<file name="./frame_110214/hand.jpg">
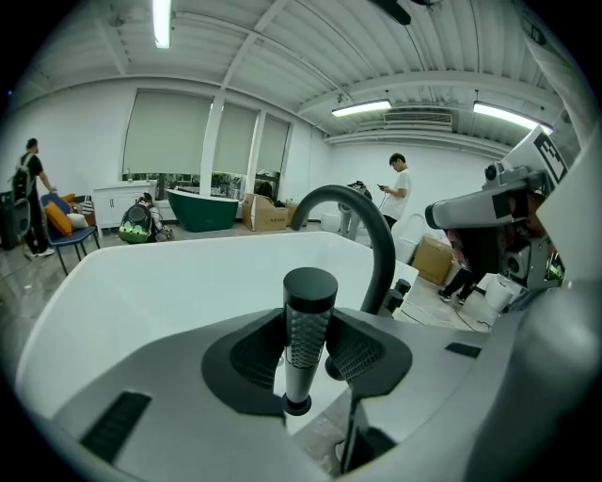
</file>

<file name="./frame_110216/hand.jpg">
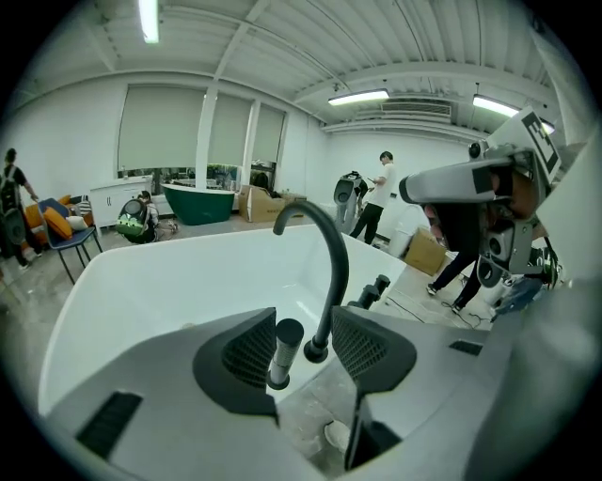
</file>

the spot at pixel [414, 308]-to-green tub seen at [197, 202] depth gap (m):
0.74
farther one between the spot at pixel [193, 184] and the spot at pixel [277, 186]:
spot at pixel [277, 186]
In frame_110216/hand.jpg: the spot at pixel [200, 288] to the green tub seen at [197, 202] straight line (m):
1.80
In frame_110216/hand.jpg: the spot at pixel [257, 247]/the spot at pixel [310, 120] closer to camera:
spot at pixel [257, 247]
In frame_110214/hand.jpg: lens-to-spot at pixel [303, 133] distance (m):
3.08
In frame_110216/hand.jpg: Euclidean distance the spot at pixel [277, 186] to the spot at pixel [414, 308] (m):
3.53
